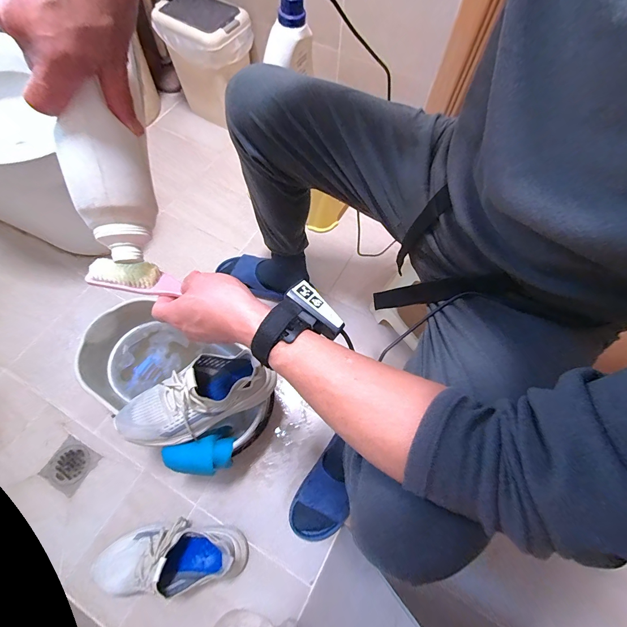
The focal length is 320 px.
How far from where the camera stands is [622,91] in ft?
0.588

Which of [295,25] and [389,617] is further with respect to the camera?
[295,25]

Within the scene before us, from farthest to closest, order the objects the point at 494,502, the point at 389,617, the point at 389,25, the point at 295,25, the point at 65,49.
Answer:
the point at 389,25 > the point at 295,25 > the point at 389,617 > the point at 65,49 > the point at 494,502

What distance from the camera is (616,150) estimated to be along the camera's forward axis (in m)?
0.197

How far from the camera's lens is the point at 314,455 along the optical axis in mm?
758

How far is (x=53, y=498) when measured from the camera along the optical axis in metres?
0.716

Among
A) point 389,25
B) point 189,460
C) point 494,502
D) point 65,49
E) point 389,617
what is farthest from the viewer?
point 389,25

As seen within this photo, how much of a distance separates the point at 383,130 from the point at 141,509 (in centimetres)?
90.3

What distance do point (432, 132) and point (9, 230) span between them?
1224mm

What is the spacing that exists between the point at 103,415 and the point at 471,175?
35.48 inches

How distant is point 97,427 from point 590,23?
3.262 ft

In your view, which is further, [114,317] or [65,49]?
[114,317]

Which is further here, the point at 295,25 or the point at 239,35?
the point at 239,35

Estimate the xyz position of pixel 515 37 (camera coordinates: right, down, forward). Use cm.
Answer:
(14.7, -20.1, 23.6)

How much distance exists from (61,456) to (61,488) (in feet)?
0.220

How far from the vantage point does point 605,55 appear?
17.9 cm

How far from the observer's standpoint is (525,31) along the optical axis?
0.227 meters

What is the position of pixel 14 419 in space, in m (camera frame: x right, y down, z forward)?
(-0.716, 0.254, 0.775)

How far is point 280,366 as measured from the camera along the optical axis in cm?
28.7

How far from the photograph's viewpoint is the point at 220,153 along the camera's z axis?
114.5 centimetres

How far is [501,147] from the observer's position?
27.4 cm

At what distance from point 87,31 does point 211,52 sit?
2.956ft

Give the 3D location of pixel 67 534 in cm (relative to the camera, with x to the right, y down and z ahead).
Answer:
(-52.4, 47.0, 68.8)
